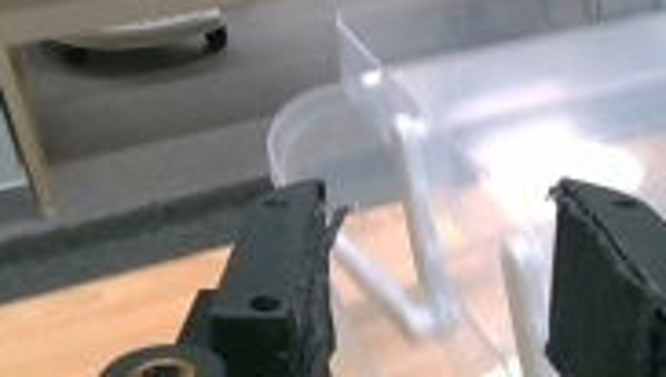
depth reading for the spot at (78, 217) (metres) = 1.5
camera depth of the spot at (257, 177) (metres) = 1.5
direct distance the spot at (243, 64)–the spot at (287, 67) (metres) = 0.1
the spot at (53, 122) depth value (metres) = 1.7
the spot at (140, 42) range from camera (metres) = 1.8
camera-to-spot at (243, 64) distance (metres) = 1.9
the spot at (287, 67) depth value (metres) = 1.9
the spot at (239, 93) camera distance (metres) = 1.8
